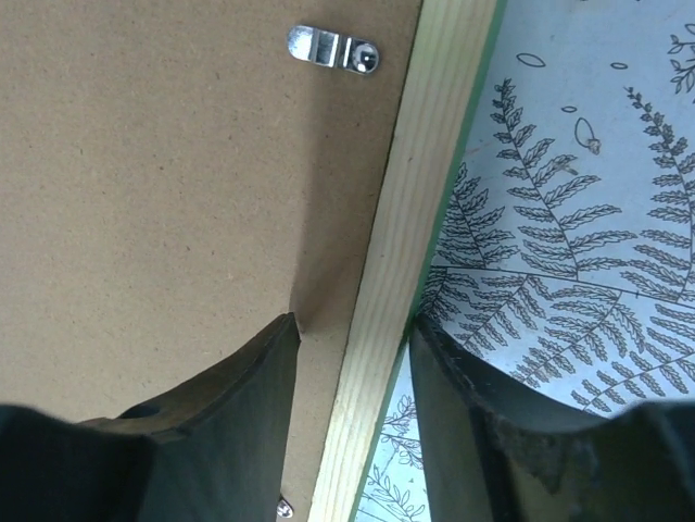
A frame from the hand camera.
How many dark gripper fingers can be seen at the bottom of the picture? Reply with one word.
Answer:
Two
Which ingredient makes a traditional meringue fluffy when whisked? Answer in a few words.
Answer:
Egg whites
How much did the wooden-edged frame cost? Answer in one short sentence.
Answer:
The photo can't tell me what it cost.
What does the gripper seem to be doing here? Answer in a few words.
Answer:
Gripping the edge of a frame
Tell me the distance from the viewpoint to the fibreboard backing at <106, 196>.
Answer:
171mm
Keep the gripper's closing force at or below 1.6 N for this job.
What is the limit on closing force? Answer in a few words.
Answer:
1.6 N
